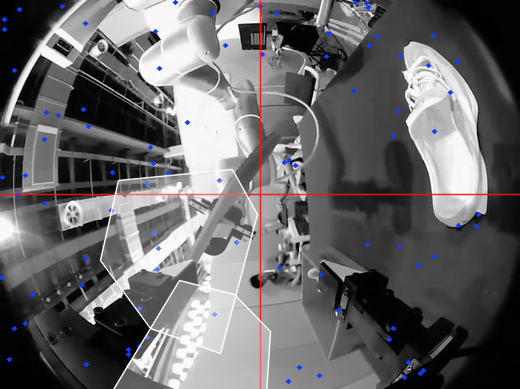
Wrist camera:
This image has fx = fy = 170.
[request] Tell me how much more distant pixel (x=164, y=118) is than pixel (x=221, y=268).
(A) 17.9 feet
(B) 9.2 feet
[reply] B
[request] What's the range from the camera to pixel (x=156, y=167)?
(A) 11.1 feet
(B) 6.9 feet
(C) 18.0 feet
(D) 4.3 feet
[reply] C
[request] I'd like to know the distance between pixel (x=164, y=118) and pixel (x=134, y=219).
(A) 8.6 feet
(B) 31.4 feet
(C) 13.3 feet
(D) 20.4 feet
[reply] C
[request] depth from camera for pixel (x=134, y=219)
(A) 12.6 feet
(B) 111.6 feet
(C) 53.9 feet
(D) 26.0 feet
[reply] A
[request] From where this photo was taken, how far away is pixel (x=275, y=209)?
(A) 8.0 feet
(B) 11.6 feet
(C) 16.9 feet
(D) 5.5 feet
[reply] A
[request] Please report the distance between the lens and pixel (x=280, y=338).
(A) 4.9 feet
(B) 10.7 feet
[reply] A
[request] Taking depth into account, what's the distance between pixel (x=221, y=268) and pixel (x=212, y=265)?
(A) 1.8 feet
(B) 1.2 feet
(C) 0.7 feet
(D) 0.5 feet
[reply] D
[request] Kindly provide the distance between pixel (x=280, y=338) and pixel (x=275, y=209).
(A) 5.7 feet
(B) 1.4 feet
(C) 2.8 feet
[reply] A
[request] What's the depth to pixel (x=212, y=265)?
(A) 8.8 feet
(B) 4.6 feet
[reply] A
